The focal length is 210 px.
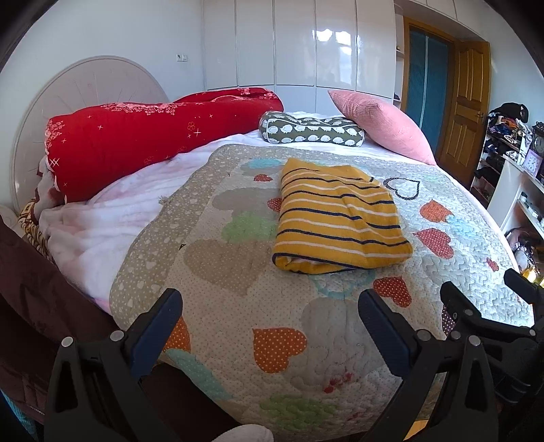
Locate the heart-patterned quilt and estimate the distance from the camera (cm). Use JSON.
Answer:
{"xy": [245, 340], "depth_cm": 20.5}

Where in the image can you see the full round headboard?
(68, 102)

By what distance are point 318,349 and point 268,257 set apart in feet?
0.48

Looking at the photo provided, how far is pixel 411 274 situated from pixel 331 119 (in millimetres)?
759

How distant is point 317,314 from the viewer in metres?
0.22

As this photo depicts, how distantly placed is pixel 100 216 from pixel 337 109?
225.1 cm

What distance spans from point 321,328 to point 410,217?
0.32m

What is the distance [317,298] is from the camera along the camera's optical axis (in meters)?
0.24

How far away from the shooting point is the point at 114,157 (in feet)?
1.57

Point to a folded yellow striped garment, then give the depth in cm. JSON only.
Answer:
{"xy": [340, 218], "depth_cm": 28.9}

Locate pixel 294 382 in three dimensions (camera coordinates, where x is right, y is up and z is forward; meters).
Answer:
(0.026, -0.161, 0.176)

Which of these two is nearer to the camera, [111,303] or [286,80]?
[111,303]

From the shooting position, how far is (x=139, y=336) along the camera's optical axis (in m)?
0.06

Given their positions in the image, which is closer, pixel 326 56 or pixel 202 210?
pixel 202 210

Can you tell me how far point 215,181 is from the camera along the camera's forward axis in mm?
484

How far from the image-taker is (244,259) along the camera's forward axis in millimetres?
293

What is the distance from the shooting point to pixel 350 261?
0.813 feet

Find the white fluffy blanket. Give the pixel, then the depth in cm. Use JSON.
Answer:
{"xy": [112, 218], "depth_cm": 37.4}

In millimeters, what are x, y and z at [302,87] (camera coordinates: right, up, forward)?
(331, 1474, 1801)

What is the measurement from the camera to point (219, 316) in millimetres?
224

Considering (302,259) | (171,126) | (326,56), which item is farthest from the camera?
(326,56)
